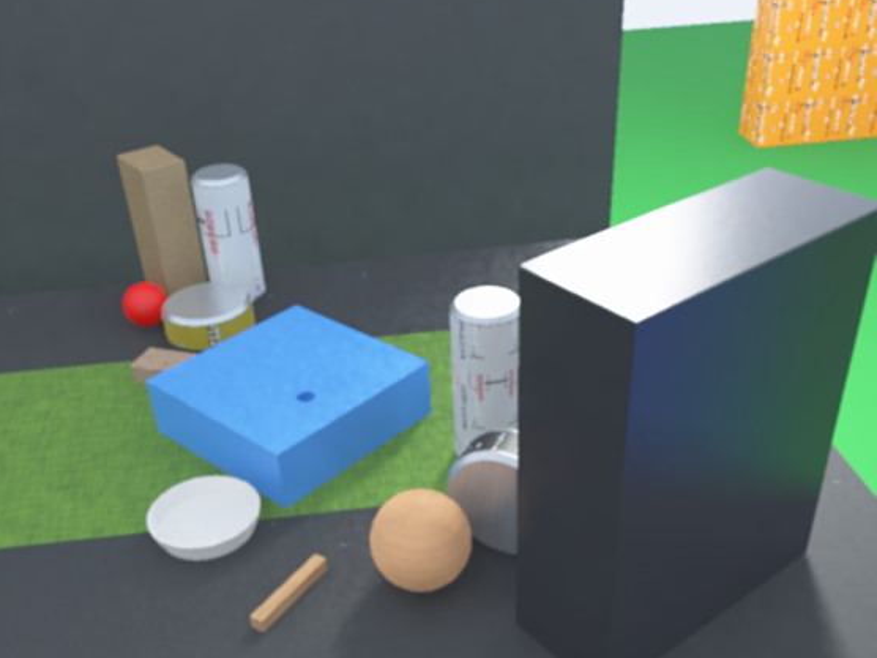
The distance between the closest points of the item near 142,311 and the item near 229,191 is 5 cm.
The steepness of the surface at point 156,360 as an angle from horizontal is 1 degree.
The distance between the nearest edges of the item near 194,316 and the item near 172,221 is 2 cm.
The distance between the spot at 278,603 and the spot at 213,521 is 11 cm.
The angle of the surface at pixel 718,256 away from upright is 90 degrees.
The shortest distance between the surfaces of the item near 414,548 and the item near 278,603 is 4 cm.
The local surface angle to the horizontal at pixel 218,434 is 90 degrees.
